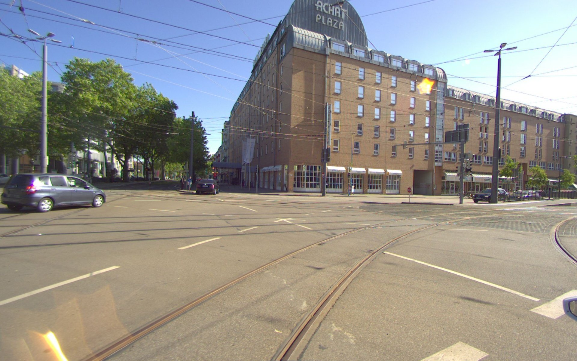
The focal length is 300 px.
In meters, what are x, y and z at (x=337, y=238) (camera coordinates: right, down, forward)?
(1.28, 1.49, 8.20)

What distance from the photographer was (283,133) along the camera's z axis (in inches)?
1687

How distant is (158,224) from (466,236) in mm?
9776

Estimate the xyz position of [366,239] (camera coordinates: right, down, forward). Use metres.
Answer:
(2.10, 1.51, 8.25)

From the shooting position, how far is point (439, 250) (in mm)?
6979

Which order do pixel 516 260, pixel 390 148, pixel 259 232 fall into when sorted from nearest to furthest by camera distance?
pixel 516 260, pixel 259 232, pixel 390 148

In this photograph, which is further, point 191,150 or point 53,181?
point 191,150

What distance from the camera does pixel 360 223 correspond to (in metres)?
11.6

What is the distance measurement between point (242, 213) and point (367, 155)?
120ft

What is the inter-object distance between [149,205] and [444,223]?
1454 cm

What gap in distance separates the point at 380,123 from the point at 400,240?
140 ft

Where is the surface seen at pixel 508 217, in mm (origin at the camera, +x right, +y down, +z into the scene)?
(11801, 1778, 16002)

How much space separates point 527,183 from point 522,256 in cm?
6642

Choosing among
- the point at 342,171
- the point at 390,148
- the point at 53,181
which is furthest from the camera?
the point at 390,148

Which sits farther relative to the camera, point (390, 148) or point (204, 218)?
point (390, 148)

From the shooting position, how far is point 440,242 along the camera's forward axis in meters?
8.03

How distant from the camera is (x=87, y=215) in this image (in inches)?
441

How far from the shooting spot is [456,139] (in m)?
26.8

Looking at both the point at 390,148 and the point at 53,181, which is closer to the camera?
the point at 53,181

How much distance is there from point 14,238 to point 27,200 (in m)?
5.39

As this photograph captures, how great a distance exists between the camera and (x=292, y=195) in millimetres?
36671

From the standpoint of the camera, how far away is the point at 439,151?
2153 inches

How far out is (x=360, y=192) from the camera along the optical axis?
46530 millimetres
